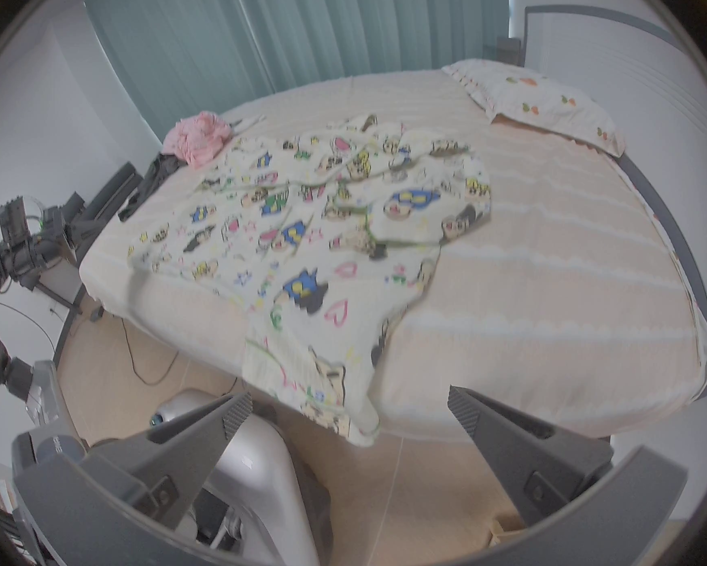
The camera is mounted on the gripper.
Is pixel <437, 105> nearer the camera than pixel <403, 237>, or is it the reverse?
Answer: When pixel <437, 105> and pixel <403, 237> are compared by distance to the camera, the closer is pixel <403, 237>.
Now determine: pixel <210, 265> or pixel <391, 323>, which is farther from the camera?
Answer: Ranking pixel <210, 265> and pixel <391, 323> by depth, the farther comes out as pixel <210, 265>.
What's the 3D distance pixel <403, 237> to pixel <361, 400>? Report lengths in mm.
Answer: Straight-line distance, pixel <403, 237> to pixel <361, 400>: 143 millimetres.
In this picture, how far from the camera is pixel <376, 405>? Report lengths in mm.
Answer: Pixel <376, 405> has a depth from the camera of 155 millimetres.
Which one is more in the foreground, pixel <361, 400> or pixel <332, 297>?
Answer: Comparing pixel <361, 400> with pixel <332, 297>, the nearer to the camera is pixel <361, 400>.
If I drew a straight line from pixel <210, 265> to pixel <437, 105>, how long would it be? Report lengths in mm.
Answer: The segment joining pixel <210, 265> and pixel <437, 105> has a length of 620 millimetres.
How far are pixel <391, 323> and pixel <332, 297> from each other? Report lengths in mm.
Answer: From pixel <391, 323> to pixel <332, 297> it is 56 millimetres.
